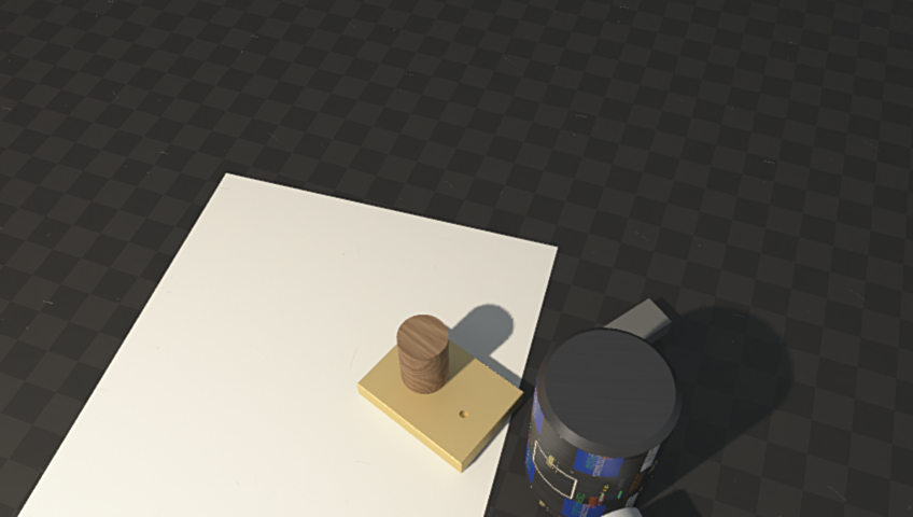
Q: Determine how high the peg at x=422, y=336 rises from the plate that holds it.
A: 4.5cm
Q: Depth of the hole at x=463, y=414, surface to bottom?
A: 0.4cm
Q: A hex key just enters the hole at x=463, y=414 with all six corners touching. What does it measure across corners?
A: 0.5cm
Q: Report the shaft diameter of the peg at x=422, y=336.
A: 3.1cm
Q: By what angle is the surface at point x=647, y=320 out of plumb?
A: 90 degrees
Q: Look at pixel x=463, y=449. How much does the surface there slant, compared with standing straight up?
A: 89 degrees
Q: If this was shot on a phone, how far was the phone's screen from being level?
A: 36 degrees
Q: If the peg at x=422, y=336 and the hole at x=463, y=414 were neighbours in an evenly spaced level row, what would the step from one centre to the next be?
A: 3.8cm
